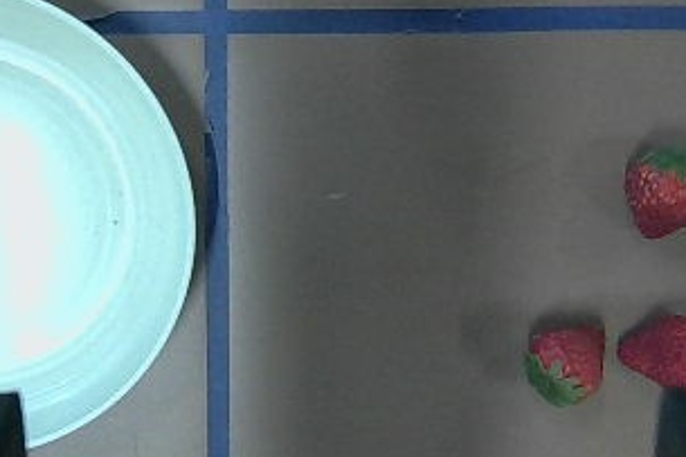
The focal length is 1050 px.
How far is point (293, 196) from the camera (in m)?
0.440
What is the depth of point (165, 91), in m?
0.433
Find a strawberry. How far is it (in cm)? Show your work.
Location: (567, 356)
Opposite edges: (525, 366), (601, 366)
Apparent span = 601 - 525 = 76 px
Physical span: about 3.0 cm
Distance from the camera = focal length * physical span / apparent span = 1050 * 3.0 / 76 = 41.4 cm
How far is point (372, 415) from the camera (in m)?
0.459
